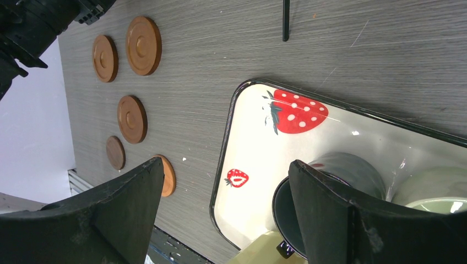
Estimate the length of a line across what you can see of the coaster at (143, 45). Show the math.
Physical size: about 10.6 cm
Opposite edges: (143, 16), (143, 75)
Size in the image = 75 - 16 = 59 px
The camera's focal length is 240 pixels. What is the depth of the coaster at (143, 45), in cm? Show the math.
Depth = focal length * physical size / size in the image = 240 * 10.6 / 59 = 43.1 cm
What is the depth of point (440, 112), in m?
0.213
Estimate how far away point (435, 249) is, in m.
0.047
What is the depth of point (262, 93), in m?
0.315
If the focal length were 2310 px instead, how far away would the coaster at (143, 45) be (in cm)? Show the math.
Depth = focal length * physical size / size in the image = 2310 * 10.6 / 59 = 415.0 cm
